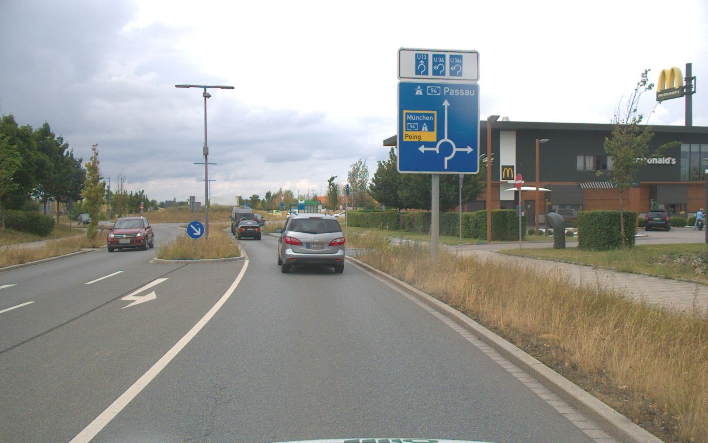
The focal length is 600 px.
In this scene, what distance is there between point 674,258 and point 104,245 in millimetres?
30206

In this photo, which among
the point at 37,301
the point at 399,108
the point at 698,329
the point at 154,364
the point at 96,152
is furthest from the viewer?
the point at 96,152

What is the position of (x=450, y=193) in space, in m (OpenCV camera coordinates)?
(5.63, -1.41, 37.11)

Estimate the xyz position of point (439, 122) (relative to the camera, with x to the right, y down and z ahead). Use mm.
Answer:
(2369, -2699, 17720)

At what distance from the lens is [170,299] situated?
441 inches

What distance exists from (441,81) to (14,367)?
14.0 meters

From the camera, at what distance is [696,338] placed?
6640 millimetres

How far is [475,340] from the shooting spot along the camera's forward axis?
7565mm

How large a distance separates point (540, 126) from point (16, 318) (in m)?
52.1

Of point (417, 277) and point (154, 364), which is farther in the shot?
point (417, 277)

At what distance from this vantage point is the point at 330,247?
51.6ft

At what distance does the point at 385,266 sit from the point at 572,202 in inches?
1732

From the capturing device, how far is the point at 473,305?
9452 mm

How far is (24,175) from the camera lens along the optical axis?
41.8 metres

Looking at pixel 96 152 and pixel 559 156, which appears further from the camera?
pixel 559 156

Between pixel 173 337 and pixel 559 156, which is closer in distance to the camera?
pixel 173 337

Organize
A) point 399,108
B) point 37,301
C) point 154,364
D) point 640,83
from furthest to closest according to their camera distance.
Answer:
point 640,83 → point 399,108 → point 37,301 → point 154,364

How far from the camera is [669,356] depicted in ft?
21.0

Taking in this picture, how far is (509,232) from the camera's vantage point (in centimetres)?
3044

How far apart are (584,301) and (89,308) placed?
8272mm

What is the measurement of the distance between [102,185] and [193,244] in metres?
18.4

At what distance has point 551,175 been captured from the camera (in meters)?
57.9

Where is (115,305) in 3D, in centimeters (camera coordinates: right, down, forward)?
(-429, 147, 1047)
